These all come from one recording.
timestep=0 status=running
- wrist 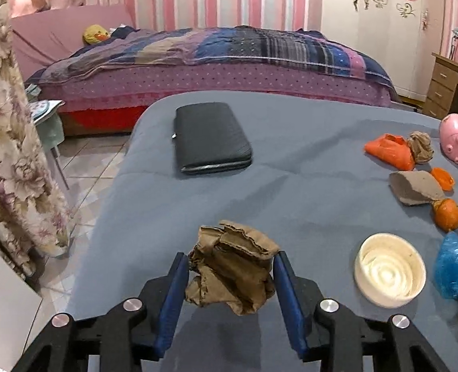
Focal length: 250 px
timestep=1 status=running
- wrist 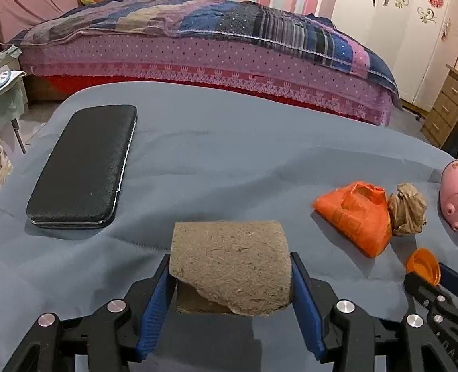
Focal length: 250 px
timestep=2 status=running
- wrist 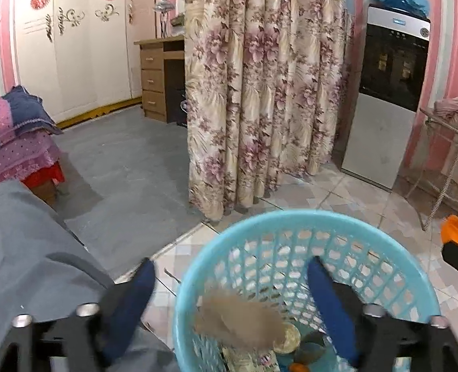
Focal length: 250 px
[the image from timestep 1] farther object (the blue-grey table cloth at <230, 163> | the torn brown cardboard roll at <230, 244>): The blue-grey table cloth
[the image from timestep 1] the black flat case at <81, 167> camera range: 18 cm
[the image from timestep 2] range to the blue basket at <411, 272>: 20 cm
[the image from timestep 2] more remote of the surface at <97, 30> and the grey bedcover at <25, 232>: The surface at <97, 30>
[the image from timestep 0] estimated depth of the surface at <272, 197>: 22 cm
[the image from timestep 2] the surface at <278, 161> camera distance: 102 cm
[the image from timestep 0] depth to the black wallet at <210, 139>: 28 cm
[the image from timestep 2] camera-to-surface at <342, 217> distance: 27 cm
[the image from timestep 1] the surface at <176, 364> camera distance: 11 cm
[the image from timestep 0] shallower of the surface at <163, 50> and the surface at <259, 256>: The surface at <259, 256>
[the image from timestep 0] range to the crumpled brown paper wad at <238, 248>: 12 cm
